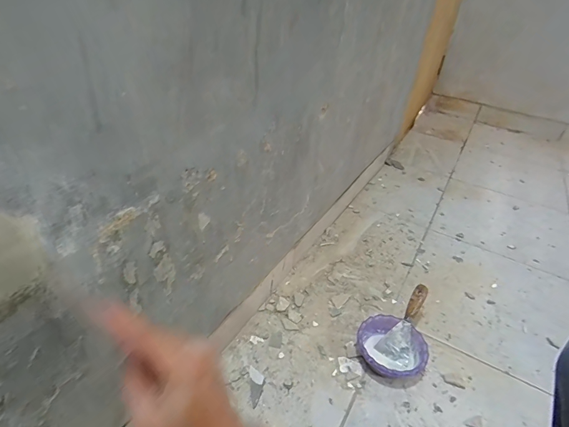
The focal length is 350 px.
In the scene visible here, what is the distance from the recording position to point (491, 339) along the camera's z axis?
0.76 metres

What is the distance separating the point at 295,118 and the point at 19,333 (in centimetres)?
46.5

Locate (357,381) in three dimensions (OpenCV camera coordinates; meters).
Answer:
(0.137, 0.313, 0.657)

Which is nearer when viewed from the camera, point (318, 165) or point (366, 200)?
point (318, 165)

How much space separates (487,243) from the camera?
1.04 metres

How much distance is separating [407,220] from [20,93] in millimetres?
1048

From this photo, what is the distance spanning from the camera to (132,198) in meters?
0.36

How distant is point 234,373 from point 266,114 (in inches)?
18.43

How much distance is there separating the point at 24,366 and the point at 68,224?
0.14 meters

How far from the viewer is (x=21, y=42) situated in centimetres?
22.8

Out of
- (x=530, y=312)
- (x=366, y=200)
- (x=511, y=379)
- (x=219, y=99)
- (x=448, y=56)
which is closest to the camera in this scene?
(x=219, y=99)

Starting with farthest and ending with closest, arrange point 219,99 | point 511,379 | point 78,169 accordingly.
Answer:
point 511,379 > point 219,99 > point 78,169

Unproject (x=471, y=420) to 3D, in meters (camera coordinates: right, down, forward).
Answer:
(0.328, 0.362, 0.616)

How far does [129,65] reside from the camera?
0.30 metres

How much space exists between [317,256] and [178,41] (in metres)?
0.69

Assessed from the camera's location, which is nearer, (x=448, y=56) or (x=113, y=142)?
(x=113, y=142)

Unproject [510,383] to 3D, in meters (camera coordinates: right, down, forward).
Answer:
(0.434, 0.327, 0.675)

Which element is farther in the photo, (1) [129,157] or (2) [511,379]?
(2) [511,379]

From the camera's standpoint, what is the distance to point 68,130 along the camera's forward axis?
275mm

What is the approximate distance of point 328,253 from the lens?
951 millimetres

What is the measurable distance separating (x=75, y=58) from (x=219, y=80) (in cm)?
16.6

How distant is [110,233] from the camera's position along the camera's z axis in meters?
0.35

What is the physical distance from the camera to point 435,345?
29.12 inches
